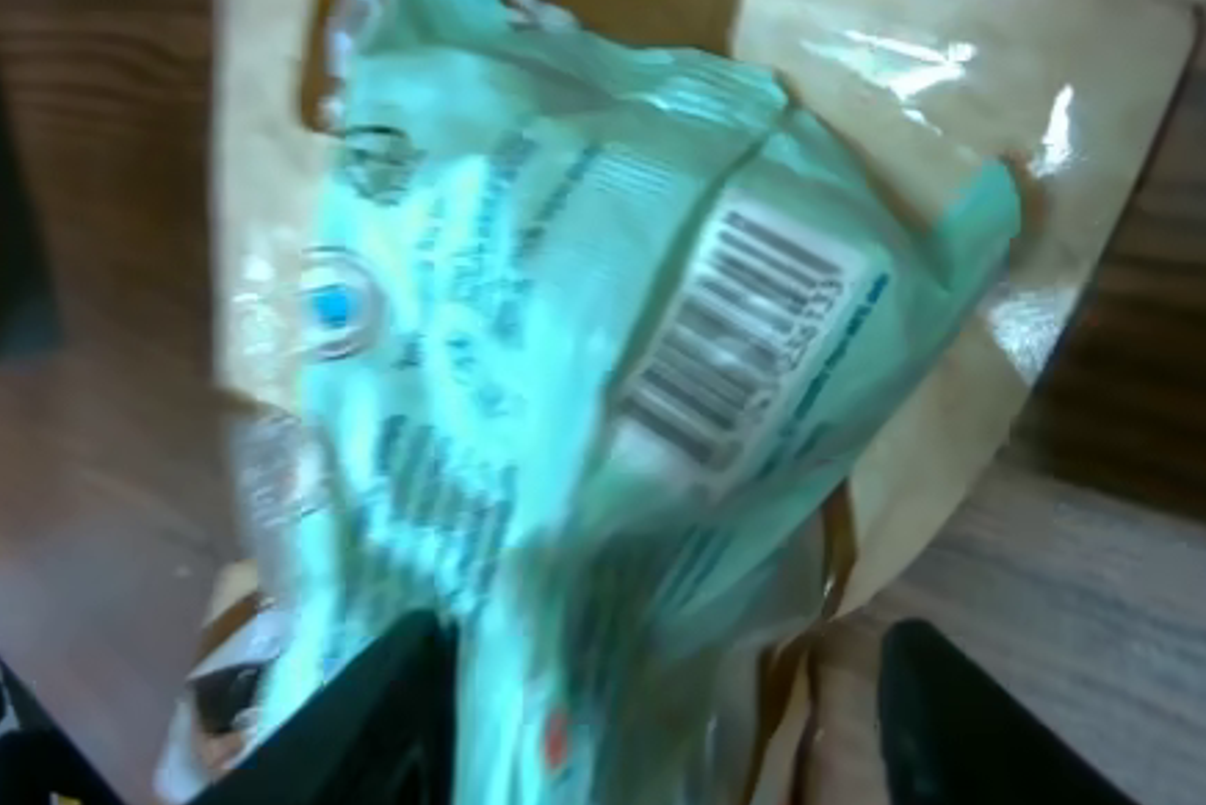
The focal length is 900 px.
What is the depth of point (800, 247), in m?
0.09
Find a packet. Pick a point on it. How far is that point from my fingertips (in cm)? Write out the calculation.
Where the fingertips would meet: pixel (690, 662), depth ≈ 9.5 cm
Packet: pixel (634, 313), depth ≈ 9.0 cm
Forward = object depth − fingertip depth = 9.0 − 9.5 = -0.5 cm
Right of the fingertips ≈ -0.6 cm
Down from the fingertips ≈ -3.7 cm
Total distance = √(forward² + right² + down²) = √((-0.5)² + (-0.6)² + (-3.7)²) = 3.8 cm
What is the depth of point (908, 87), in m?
0.10
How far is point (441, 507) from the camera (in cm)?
10.1
